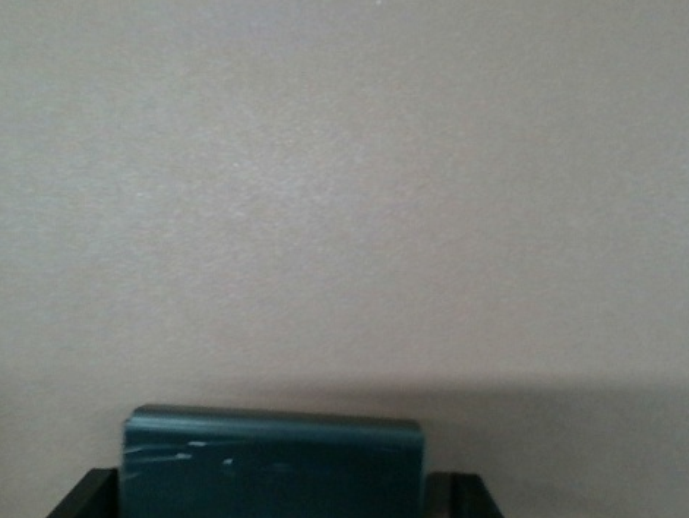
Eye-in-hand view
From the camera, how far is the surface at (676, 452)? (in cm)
Maybe 14.5 cm.
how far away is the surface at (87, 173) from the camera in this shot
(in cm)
I'd say 15.7 cm.
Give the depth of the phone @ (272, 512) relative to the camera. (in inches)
That's 5.1 in.
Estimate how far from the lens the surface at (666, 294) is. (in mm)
It's roughly 149 mm from the lens.
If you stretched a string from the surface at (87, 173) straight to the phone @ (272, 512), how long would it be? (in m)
The distance is about 0.104 m.
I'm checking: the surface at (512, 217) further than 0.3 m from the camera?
no
